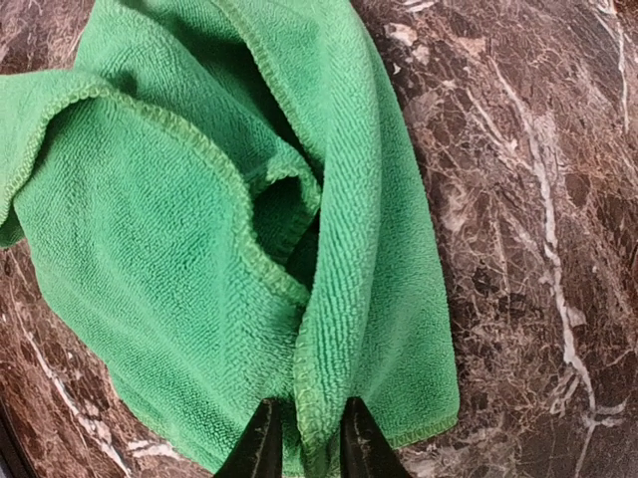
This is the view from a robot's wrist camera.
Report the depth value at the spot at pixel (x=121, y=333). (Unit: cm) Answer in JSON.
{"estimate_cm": 11.5}

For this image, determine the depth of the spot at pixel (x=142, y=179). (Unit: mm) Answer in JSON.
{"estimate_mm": 99}

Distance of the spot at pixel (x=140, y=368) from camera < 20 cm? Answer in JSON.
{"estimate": true}

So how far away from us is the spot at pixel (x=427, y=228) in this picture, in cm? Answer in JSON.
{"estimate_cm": 11.3}

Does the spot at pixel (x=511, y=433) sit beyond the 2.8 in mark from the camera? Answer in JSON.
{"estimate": true}

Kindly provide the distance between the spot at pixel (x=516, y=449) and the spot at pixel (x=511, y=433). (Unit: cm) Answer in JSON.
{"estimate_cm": 1.0}

